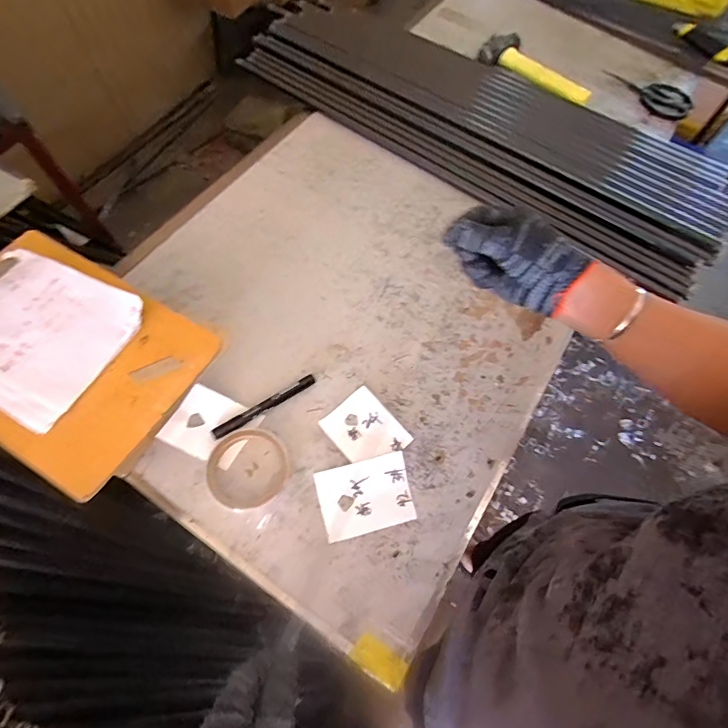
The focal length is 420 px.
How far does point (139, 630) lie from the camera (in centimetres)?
66.4

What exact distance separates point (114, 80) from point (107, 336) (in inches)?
70.29

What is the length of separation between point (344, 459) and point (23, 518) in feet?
1.56

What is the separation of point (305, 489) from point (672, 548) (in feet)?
1.16

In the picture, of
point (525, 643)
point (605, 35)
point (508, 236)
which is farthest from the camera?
point (605, 35)

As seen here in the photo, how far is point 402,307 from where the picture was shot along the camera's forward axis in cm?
60.5

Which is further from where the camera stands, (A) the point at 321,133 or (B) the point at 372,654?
(A) the point at 321,133

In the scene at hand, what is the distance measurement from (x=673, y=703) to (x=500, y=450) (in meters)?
0.35

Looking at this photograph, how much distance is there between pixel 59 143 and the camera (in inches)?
67.09

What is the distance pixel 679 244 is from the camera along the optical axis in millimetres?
649

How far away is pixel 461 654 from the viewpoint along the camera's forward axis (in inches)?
13.59

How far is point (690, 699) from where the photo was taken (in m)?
0.17

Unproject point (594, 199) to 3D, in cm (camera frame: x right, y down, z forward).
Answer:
(37.3, -26.7, 67.6)

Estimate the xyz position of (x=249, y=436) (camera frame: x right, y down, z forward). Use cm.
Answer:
(-13.6, 8.7, 49.8)

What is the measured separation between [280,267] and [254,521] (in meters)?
0.36

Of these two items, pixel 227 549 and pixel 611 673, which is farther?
pixel 227 549

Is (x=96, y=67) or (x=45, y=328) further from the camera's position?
(x=96, y=67)

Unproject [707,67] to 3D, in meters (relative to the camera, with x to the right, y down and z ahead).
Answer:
(0.751, -0.648, 0.913)

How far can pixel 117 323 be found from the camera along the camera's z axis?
1.435 ft

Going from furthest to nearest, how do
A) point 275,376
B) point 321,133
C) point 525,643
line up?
point 321,133 → point 275,376 → point 525,643

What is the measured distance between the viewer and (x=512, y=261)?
38.5 cm

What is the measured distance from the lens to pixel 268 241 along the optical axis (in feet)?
2.13

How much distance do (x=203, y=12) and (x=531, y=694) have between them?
7.305 feet
